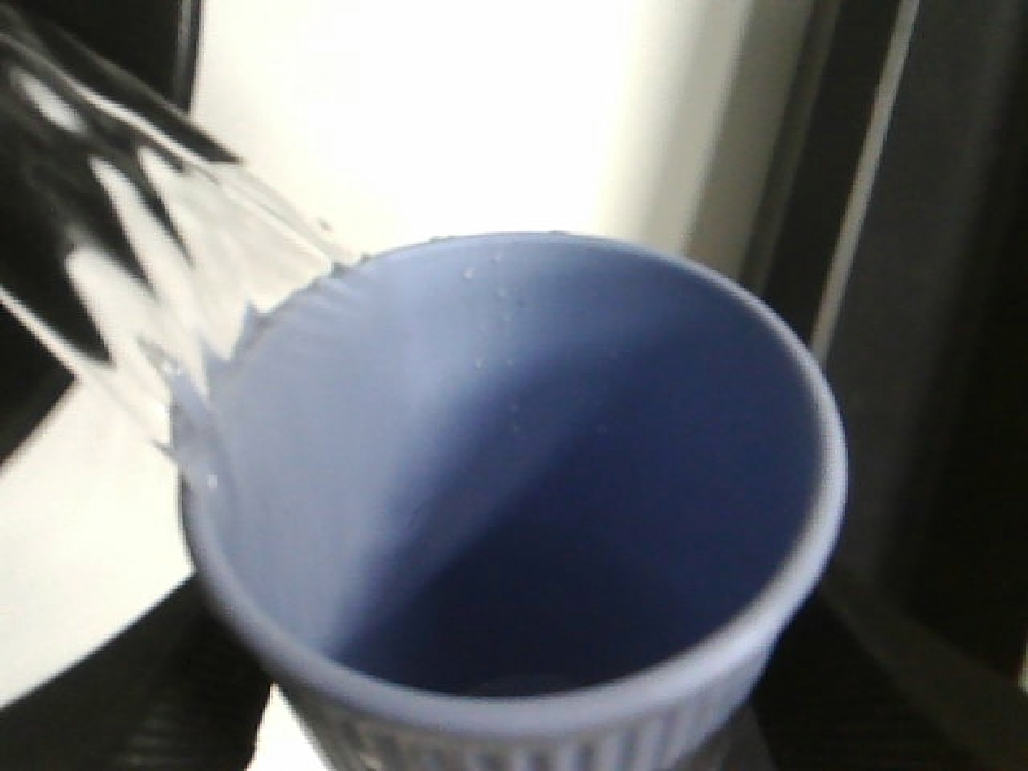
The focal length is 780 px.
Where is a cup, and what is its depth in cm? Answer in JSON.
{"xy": [516, 498], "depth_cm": 15.7}
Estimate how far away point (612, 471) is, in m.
0.150
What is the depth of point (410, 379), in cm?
13.9
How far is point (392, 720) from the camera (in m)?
0.073
